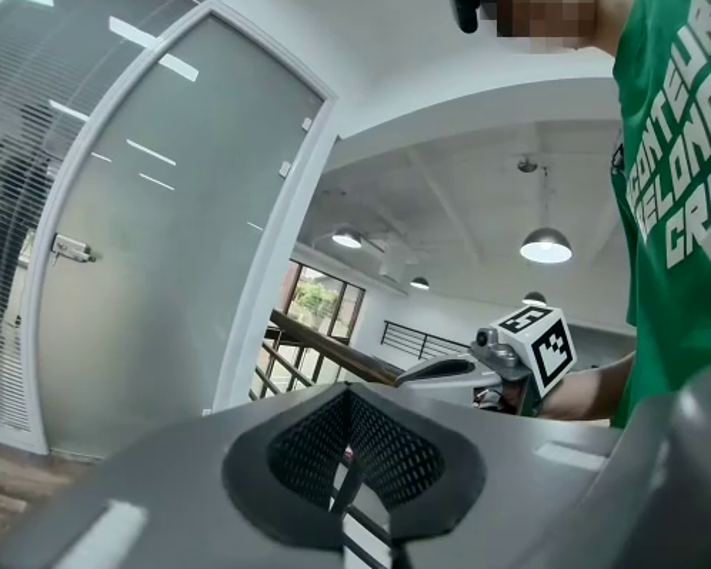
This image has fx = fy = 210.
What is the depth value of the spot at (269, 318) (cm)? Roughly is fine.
Roughly 109cm.
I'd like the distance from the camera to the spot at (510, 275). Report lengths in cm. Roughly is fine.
It's 500cm away.
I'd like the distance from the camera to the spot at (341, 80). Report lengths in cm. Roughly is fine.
I'd estimate 115cm.
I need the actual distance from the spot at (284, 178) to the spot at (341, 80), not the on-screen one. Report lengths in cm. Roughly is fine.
I'd say 89cm.
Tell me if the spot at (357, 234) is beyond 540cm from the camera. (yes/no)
No.
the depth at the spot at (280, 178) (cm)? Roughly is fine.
I'd say 107cm.
